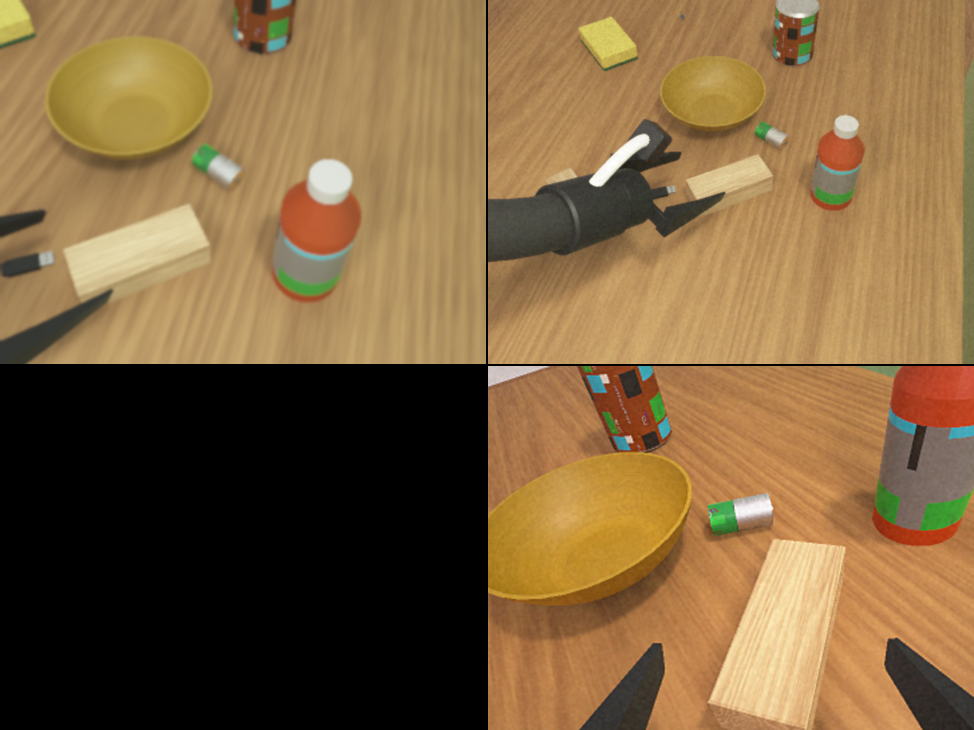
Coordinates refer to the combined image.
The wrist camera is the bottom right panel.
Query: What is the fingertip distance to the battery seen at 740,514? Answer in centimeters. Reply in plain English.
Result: Measured from the fingertips, the battery seen at 740,514 is 16.9 centimeters away.
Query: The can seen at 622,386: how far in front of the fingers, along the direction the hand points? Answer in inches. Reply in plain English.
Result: Only counting the approach direction, the can seen at 622,386 is forward of the fingertip plane by 11.5 inches.
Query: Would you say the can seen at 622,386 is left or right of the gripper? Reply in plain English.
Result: In this image, the can seen at 622,386 sits on the gripper's left.
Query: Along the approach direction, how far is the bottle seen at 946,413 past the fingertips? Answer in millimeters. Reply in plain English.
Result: Along the gripper's pointing direction, the bottle seen at 946,413 lies ahead of the fingertips by 93 millimeters.
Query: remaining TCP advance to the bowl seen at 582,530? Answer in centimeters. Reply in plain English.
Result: The remaining forward travel before the fingers are even with the bowl seen at 582,530 is 20.7 centimeters.
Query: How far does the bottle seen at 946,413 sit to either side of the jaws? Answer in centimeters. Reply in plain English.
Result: Compared with the fingertips, the bottle seen at 946,413 sits off to the side by 9.6 centimeters to the right.
